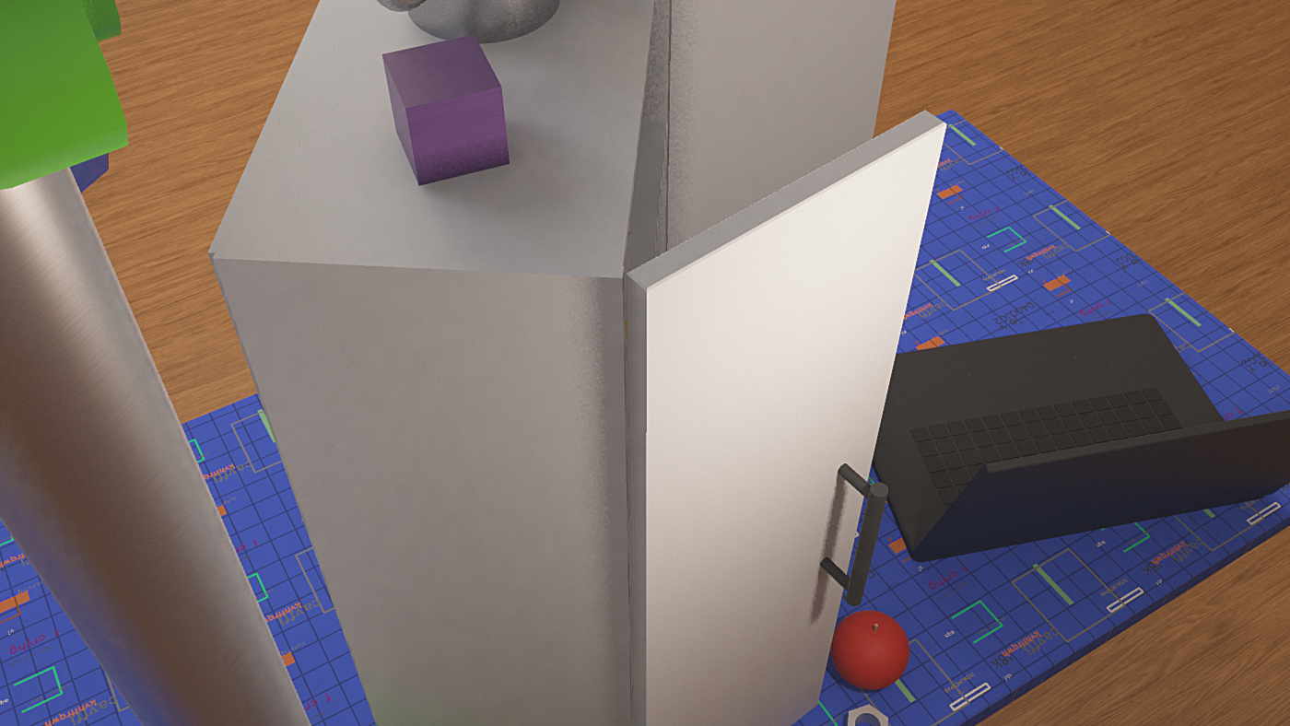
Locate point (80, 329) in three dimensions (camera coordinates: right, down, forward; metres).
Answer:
(-0.170, -0.010, 0.376)

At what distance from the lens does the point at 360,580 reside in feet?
2.357

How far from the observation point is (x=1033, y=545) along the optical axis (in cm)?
114.9

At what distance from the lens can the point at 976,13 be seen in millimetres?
3063

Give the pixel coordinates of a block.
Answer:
(447, 109)

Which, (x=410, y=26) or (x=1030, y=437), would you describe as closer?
(x=410, y=26)

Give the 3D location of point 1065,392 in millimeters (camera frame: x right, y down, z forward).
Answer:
(425, 29, 1258)

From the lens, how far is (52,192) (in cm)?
34.8

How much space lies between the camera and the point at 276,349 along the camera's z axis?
572mm

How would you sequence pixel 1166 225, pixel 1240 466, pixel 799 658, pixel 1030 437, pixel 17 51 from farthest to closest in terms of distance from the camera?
pixel 1166 225 → pixel 1030 437 → pixel 1240 466 → pixel 799 658 → pixel 17 51

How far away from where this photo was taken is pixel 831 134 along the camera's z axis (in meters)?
0.998

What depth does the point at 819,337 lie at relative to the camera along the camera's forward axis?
0.643 metres

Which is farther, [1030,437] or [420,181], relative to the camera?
[1030,437]

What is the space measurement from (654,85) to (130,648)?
0.549m

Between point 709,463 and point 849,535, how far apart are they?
9.13 inches

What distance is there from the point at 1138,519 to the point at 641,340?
30.84 inches

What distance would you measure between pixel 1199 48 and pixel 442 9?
2.794 meters

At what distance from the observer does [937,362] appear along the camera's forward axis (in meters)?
1.285
